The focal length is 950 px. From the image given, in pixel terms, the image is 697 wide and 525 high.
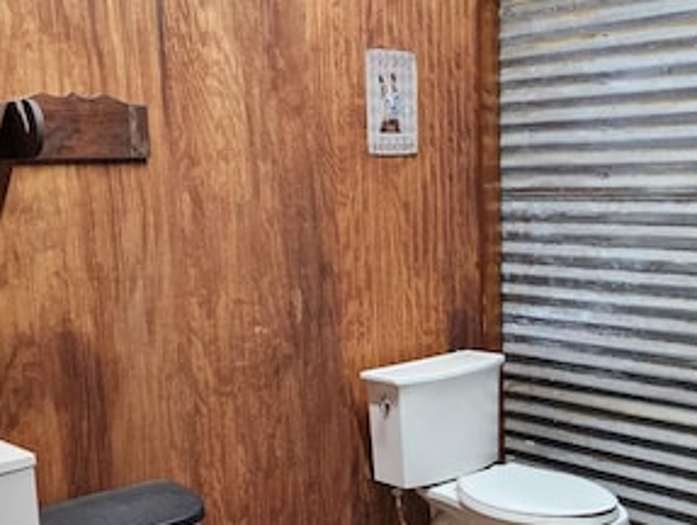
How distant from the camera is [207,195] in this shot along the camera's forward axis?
268 cm

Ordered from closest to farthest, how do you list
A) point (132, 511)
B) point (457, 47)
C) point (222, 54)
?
point (132, 511) < point (222, 54) < point (457, 47)

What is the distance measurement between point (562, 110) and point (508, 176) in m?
0.31

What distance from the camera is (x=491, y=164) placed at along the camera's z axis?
342cm

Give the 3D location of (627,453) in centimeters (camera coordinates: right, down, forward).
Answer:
(92, 63, 306)

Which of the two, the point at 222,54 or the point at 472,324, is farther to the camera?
the point at 472,324

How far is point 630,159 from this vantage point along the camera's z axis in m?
3.02

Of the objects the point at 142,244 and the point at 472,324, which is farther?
the point at 472,324

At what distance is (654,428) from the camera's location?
117 inches

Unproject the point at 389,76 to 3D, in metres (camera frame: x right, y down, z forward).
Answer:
(0.13, -0.58, 3.09)

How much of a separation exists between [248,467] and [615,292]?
4.25 ft

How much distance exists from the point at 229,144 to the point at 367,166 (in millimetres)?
510

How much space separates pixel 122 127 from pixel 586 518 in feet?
5.20

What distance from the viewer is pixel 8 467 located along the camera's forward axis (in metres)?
1.83

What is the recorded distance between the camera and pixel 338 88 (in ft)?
9.71

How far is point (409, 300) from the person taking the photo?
10.4 ft

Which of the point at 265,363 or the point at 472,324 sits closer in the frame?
the point at 265,363

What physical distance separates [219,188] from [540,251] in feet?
3.90

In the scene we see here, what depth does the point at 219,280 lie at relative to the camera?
270 centimetres

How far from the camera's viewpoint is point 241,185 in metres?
2.75

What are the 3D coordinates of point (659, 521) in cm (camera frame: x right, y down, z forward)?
(101, 83, 299)

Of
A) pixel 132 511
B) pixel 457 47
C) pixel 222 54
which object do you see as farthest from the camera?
pixel 457 47

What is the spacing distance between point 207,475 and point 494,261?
1.32 meters
